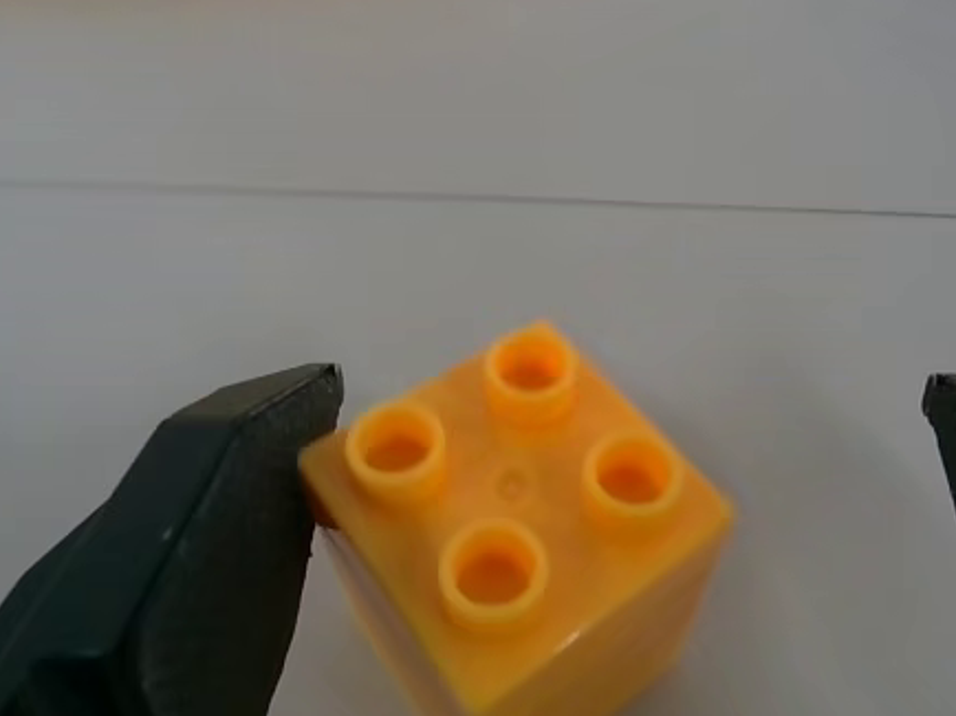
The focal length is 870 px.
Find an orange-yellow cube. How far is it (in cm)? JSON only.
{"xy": [523, 538], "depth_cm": 8.2}
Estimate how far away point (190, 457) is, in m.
0.071
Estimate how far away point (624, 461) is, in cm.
9.1
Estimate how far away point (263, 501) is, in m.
0.079
